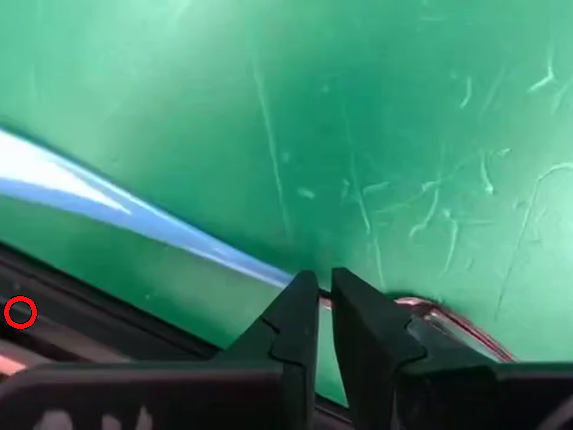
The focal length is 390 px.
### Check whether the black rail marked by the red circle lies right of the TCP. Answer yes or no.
no

